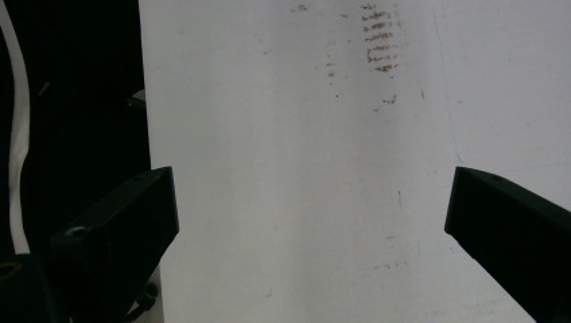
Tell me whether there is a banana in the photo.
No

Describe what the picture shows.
Two dark gripper fingers reach over a pale, flat surface with brownish scuff marks, with a dark area along the left side.

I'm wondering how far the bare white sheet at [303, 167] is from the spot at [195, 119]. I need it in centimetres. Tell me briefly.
Approximately 11.6 centimetres.

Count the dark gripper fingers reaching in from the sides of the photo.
Two

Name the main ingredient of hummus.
Chickpeas

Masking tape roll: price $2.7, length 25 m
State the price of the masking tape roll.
The masking tape roll costs $2.7.

